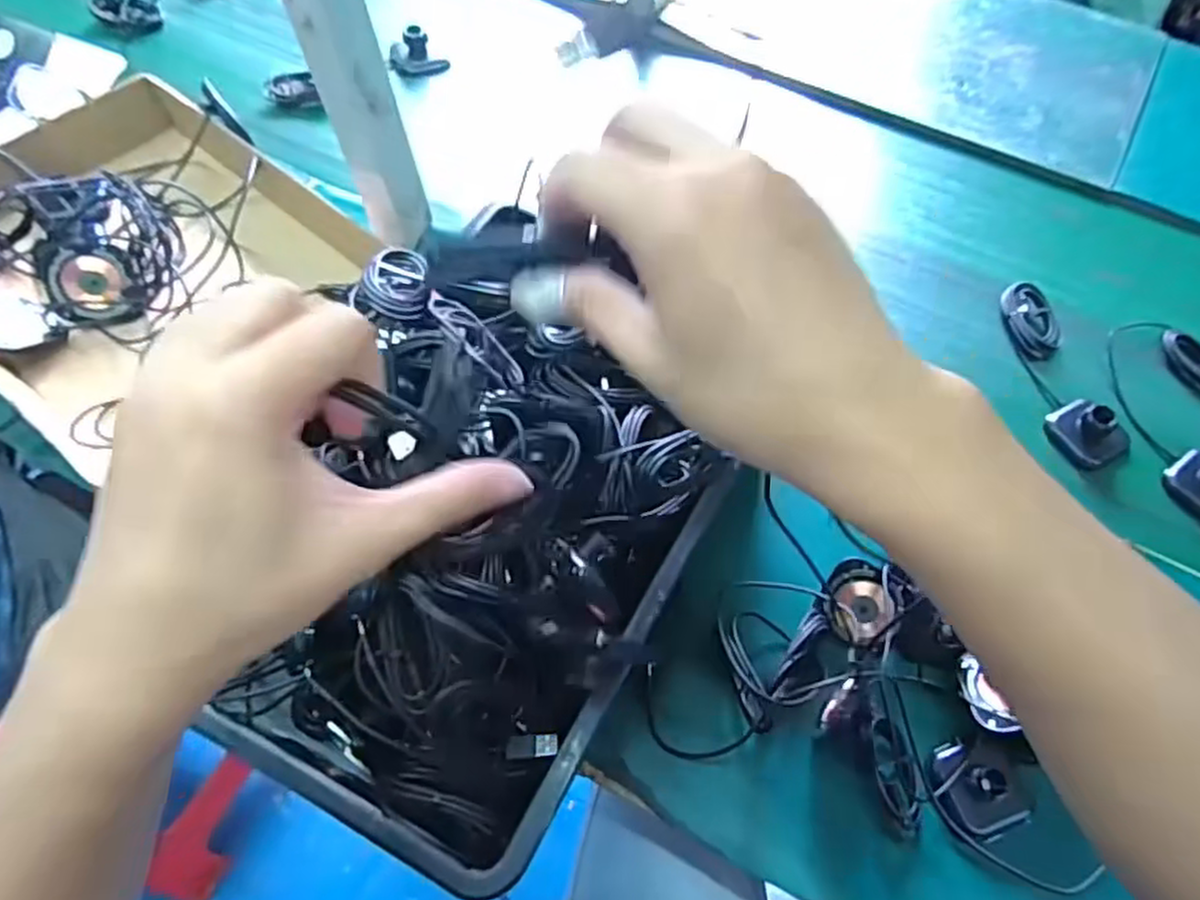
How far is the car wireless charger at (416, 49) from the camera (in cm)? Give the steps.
Edges: (406, 26), (444, 73)
Real size ≈ 6.6 cm
Size in the image = sqrt((444 - 406)^2 + (73 - 26)^2) = 60 px
Focal length ≈ 720 px
Distance = focal length * real size / size in the image = 720 * 6.6 / 60 = 79.2 cm
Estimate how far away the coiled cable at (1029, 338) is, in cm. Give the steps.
Edges: (1005, 289), (1058, 404)
Real size ≈ 11.5 cm
Size in the image = sqrt((1058 - 1005)^2 + (404 - 289)^2) = 127 px
Distance = focal length * real size / size in the image = 720 * 11.5 / 127 = 65.2 cm
